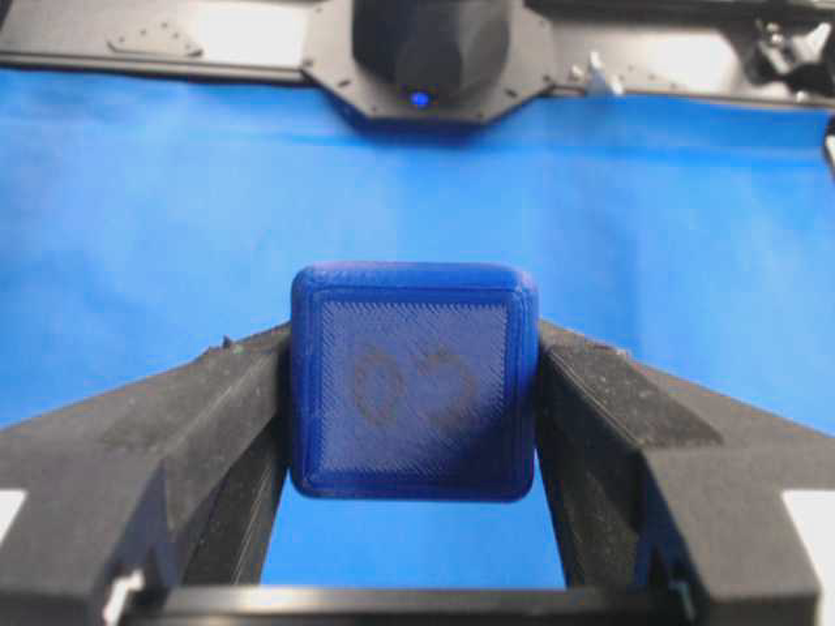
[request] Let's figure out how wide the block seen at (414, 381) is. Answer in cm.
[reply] 4.1 centimetres
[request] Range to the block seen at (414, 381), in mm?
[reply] 141 millimetres
